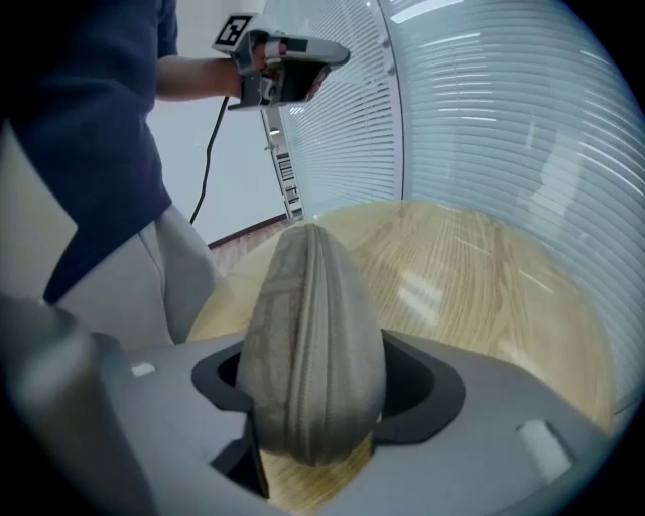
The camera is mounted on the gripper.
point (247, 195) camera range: 2.03 metres
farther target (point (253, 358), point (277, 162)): point (277, 162)
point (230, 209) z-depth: 1.99 metres
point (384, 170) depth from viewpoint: 0.50 metres
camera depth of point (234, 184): 1.87 metres
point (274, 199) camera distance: 2.25 metres
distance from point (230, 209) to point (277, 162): 0.98 metres
